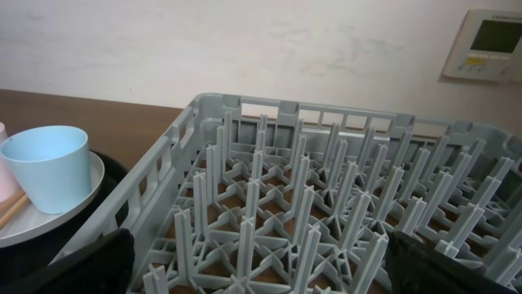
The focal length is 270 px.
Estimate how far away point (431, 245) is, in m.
0.32
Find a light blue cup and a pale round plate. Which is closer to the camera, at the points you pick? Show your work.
Light blue cup: pixel (45, 167), depth ≈ 26.6 cm
Pale round plate: pixel (90, 187), depth ≈ 32.9 cm
Comparison: 26.6 < 32.9
Closer: light blue cup
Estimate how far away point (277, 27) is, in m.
0.53
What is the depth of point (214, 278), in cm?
24.3
